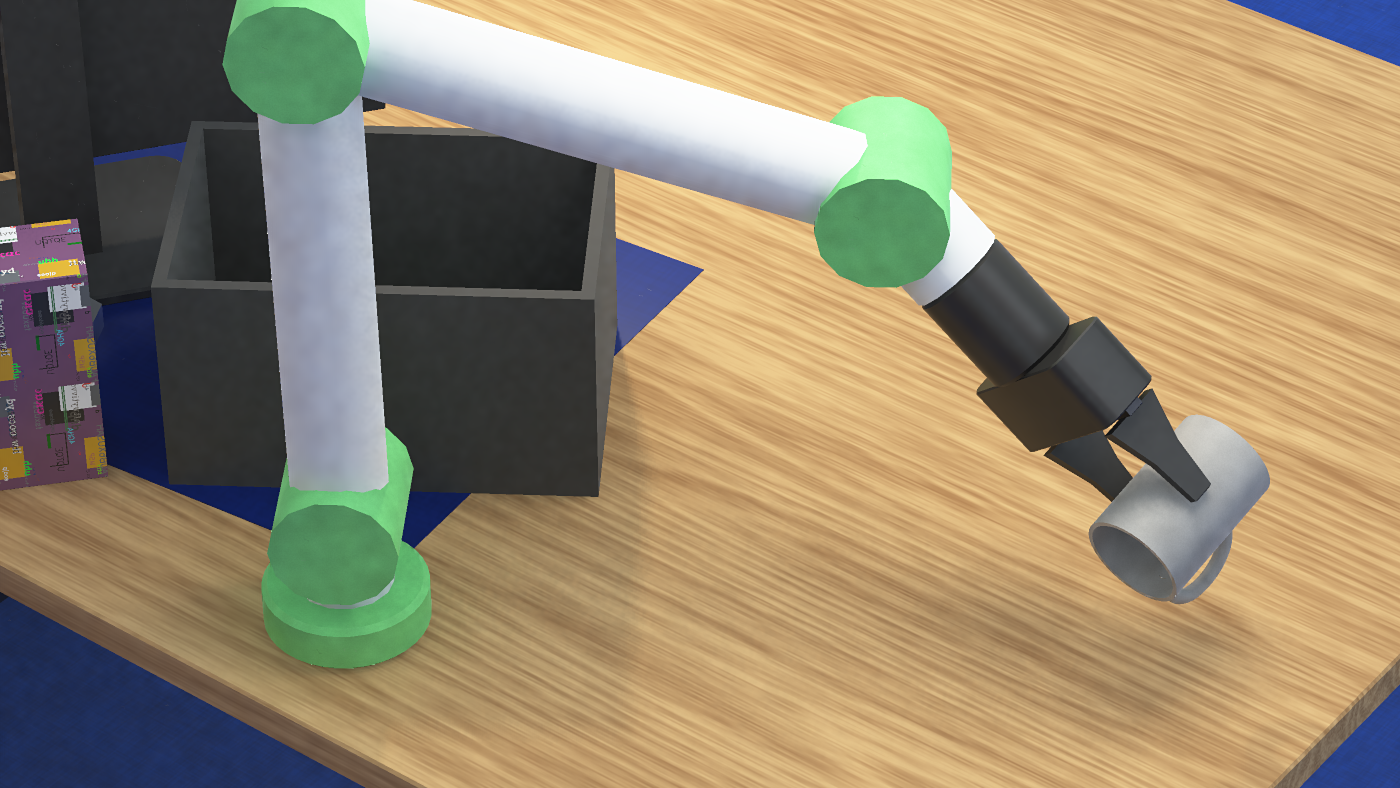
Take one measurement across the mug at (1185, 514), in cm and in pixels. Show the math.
Actual size: about 12.3 cm
Endpoints: (1125, 583), (1248, 443)
Apparent size = sqrt((1248 - 1125)^2 + (583 - 443)^2) = 186 px
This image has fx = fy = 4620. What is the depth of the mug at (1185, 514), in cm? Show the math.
Distance from the camera = focal length * actual size / apparent size = 4620 * 12.3 / 186 = 305.5 cm
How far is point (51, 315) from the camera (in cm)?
313.7
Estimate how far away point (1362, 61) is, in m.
3.644
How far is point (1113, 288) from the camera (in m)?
3.405
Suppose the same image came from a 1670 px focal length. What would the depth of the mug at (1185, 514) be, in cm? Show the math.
Distance from the camera = focal length * actual size / apparent size = 1670 * 12.3 / 186 = 110.4 cm
